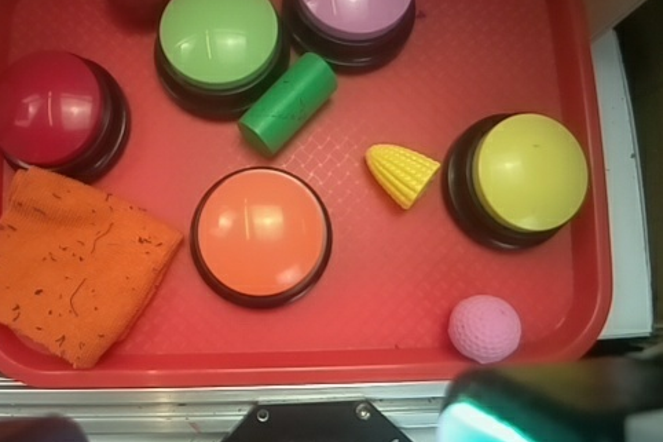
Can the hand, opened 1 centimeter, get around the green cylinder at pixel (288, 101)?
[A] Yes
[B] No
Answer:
[B] No
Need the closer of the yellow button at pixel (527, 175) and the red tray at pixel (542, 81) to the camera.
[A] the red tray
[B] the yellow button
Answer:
[B] the yellow button
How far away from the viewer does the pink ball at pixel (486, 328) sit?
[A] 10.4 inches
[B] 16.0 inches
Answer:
[A] 10.4 inches
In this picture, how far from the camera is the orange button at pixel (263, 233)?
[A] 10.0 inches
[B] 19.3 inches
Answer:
[A] 10.0 inches
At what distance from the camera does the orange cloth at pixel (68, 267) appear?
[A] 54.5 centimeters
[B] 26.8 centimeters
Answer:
[B] 26.8 centimeters
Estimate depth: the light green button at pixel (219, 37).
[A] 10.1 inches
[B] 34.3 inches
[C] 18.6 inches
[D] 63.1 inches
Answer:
[A] 10.1 inches
